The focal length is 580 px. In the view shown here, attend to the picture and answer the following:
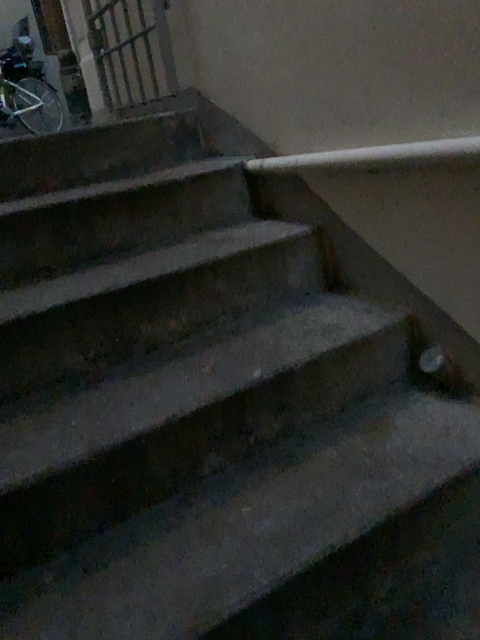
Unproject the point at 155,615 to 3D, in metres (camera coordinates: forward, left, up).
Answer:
(0.88, 0.13, -0.45)

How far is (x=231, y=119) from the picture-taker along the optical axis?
6.09 feet

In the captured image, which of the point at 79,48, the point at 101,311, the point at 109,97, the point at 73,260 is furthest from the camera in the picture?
the point at 79,48

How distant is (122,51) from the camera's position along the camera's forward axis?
7.88ft

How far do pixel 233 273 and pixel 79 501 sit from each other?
68 cm

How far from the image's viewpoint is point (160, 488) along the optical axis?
1130mm

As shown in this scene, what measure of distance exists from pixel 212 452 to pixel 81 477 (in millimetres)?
269

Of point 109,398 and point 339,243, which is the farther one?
point 339,243

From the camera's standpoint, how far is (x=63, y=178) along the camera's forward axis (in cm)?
182

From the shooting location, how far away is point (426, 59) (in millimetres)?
1107

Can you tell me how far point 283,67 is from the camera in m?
1.52

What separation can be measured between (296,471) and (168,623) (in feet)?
1.29

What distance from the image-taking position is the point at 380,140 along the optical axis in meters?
1.30

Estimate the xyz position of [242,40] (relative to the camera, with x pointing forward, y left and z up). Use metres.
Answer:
(1.66, -0.01, 0.81)

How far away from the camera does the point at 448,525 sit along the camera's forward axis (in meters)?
1.14

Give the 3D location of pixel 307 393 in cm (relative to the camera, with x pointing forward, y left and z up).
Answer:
(127, -15, -16)

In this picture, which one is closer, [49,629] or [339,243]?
[49,629]

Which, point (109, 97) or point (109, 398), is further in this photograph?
point (109, 97)

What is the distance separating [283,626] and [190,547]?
0.20 m

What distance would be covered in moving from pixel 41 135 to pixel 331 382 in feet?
4.15

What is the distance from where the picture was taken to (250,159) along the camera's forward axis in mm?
1700

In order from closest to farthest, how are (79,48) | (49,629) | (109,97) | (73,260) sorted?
1. (49,629)
2. (73,260)
3. (109,97)
4. (79,48)

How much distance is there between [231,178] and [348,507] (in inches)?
43.0
